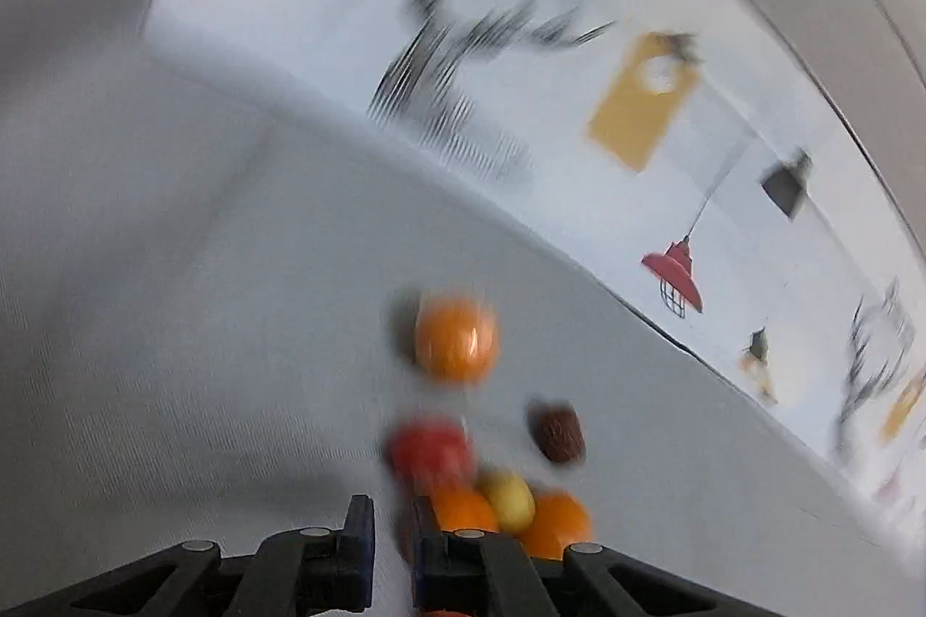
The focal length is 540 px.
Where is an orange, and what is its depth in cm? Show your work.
Position in the image: (457, 339)
Opposite edges: (457, 295), (457, 382)
Size in pixels = 382 - 295 = 87 px
Physical size ~ 3.8 cm
Depth = focal length * physical size / size in pixels = 540 * 3.8 / 87 = 23.6 cm
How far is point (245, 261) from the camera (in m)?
0.22
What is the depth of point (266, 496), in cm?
18.7
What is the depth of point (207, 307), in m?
0.20
